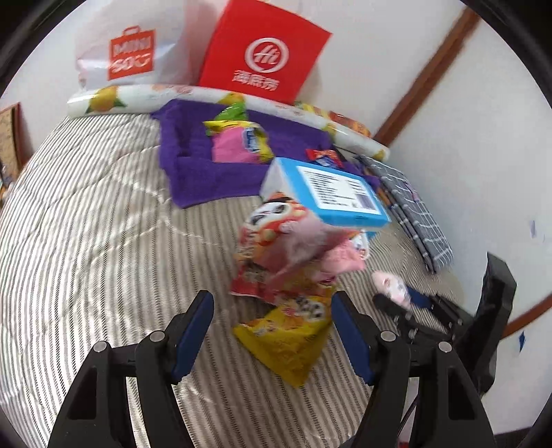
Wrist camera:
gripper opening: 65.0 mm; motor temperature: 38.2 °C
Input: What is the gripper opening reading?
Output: 65.0 mm
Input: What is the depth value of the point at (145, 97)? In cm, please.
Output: 25.2 centimetres
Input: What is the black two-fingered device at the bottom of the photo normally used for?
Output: gripping and picking up objects
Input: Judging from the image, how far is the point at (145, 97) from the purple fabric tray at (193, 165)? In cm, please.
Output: 22.4 centimetres
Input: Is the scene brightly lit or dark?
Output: brightly lit
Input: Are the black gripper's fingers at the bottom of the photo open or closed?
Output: The gripper's fingers are open.
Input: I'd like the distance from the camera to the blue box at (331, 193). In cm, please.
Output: 22.1 centimetres
